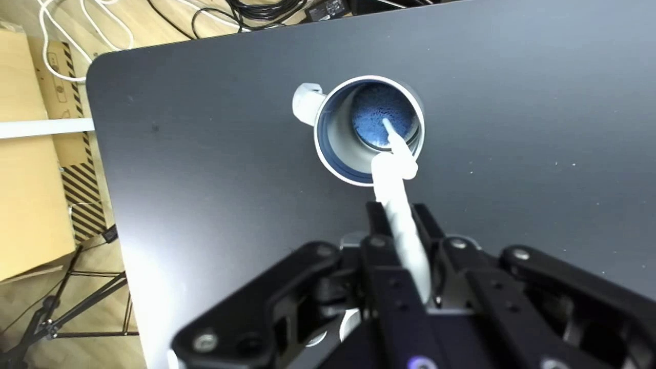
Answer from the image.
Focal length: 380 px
The range from the camera to the spot at 564,58 is 0.446 m.
The distance from the camera to the spot at 149,116 is 0.585 m.
The spot at 298,43 has a depth from the camera of 0.510 m.
The estimated depth of the spot at 128,333 from the camera is 1.543 m.
Going straight from the spot at 322,69 to the spot at 149,116 covers 0.285 m.
The spot at 519,72 has a depth from the camera of 0.460 m.
Seen from the camera, the spot at 322,69 lies at a depth of 0.511 m.
